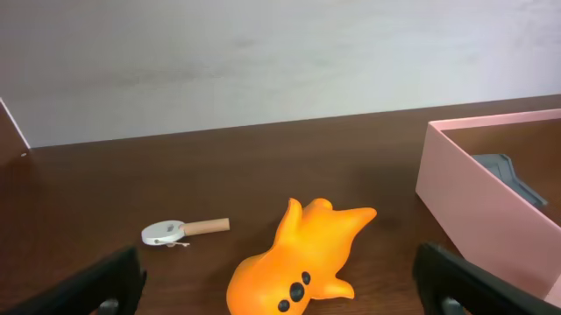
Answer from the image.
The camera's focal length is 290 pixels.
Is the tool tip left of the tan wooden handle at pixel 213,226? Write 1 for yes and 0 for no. 0
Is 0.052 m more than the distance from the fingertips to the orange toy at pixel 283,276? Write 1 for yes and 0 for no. 0
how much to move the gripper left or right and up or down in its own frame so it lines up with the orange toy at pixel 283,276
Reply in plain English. Aligning the claw with the orange toy at pixel 283,276 in the end effector's frame takes 0.2 cm right and 10.2 cm down.
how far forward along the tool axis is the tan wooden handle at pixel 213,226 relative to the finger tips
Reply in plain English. Measured along the approach axis, the fingertips are short of the tan wooden handle at pixel 213,226 by 19.9 cm.
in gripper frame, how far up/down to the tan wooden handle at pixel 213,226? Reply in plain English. In the gripper's frame, the vertical correction needed to align with the tan wooden handle at pixel 213,226 is 15.1 cm down.
